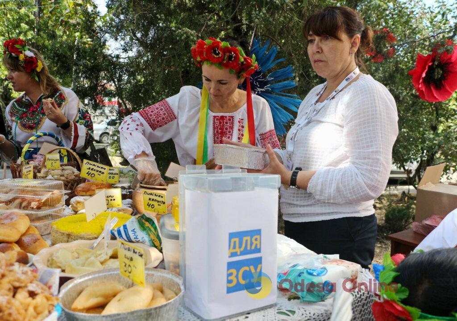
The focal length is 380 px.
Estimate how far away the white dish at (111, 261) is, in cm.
105.4
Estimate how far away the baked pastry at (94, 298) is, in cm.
79.9
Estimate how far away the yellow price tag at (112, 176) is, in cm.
216.0
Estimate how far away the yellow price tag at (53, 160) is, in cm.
221.7
